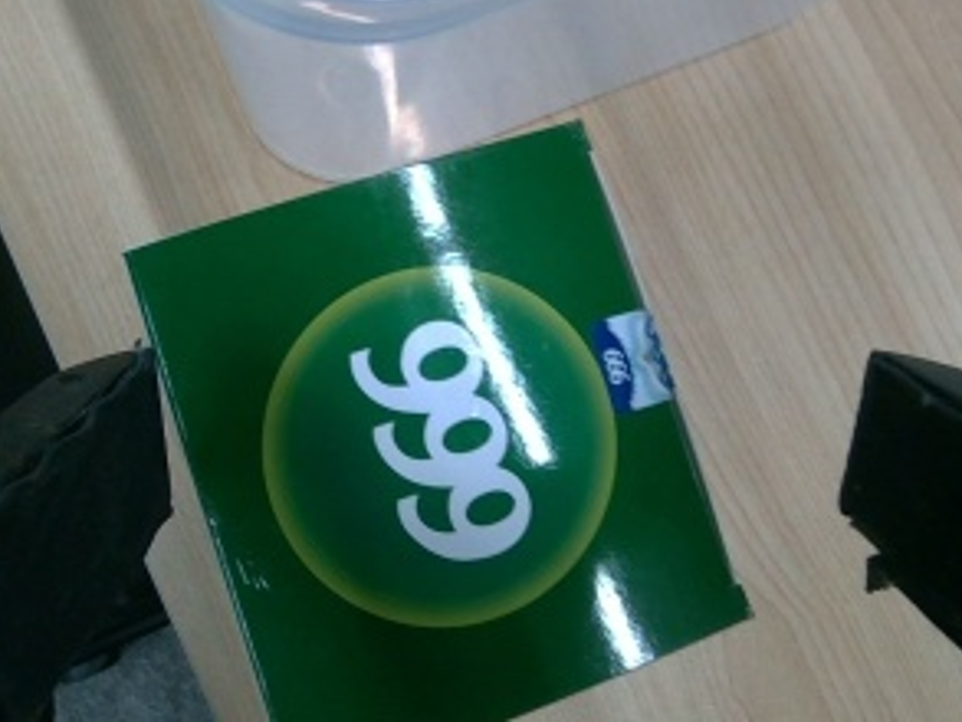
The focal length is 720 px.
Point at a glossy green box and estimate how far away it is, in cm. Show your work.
Pixel: (418, 382)
Endpoints: (208, 519), (664, 373)
Apparent span = √((664 − 208)² + (519 − 373)²) = 479 px
True span ≈ 7.4 cm
Distance from the camera = focal length × true span ÷ apparent span = 720 × 7.4 ÷ 479 = 11.1 cm
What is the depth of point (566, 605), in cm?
10.9
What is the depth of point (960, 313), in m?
0.208
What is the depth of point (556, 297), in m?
0.114
